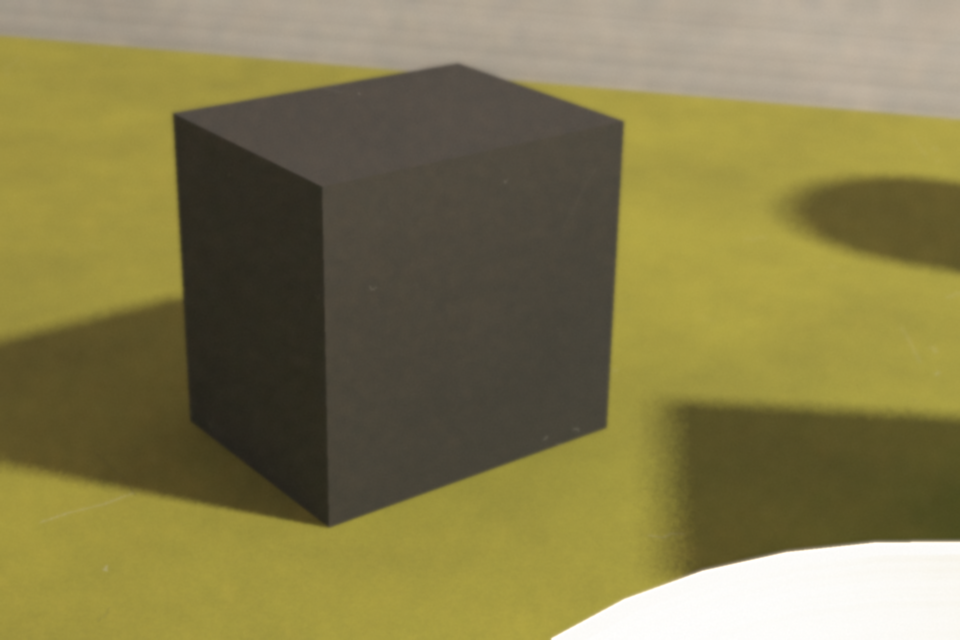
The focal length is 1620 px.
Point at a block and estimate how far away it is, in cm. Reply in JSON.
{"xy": [396, 280], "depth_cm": 28.1}
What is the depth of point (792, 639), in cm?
21.4
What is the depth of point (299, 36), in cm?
81.0
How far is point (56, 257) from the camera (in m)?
0.409
